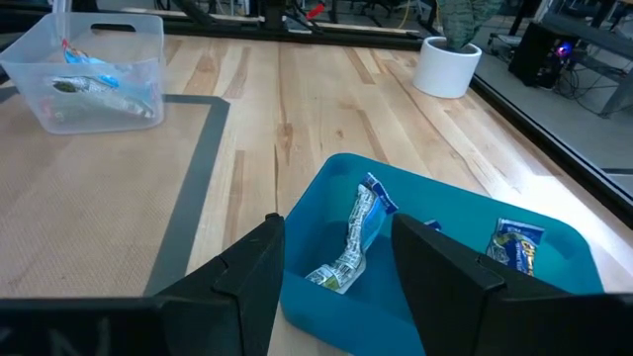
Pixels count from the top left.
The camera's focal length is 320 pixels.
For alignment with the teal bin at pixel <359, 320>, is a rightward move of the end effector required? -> yes
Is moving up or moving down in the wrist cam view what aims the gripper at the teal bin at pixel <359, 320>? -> down
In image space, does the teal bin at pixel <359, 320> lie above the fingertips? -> no
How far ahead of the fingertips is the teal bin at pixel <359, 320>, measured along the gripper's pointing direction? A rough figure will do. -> 41 millimeters
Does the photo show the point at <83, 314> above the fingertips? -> no
